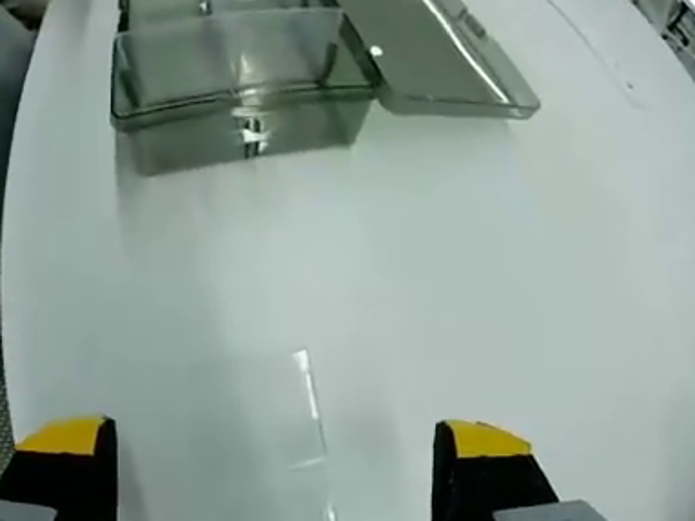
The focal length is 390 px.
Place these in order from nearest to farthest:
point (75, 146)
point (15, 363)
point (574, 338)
point (15, 363)
point (75, 146)
point (574, 338)

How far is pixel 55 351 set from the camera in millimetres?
124

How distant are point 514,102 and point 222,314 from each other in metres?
0.204

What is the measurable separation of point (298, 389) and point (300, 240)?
65mm

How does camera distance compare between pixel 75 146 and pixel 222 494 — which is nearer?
pixel 222 494

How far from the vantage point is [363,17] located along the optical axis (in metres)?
0.201

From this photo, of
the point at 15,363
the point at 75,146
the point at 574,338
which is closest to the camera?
the point at 15,363

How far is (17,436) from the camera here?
10.6 centimetres

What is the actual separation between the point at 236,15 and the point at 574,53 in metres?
0.369

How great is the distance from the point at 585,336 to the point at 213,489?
0.684 feet

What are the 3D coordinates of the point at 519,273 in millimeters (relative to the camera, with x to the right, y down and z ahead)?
(94, 7, 194)

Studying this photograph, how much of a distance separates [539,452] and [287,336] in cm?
14.4

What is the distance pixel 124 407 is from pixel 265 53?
0.180 metres

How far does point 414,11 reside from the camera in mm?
224

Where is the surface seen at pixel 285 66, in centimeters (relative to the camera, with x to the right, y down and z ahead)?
(-3.0, -10.6, 18.9)

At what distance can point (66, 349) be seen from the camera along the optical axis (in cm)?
12.6

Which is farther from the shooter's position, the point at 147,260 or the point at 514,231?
the point at 514,231

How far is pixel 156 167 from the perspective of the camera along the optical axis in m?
0.156

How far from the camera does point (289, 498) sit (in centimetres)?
13.1

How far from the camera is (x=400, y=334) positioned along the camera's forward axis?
166mm

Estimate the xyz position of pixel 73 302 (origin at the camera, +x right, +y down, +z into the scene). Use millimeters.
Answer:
(-116, 19, 134)

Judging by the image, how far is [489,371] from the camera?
170 millimetres

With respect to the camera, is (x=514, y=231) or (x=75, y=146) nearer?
(x=75, y=146)
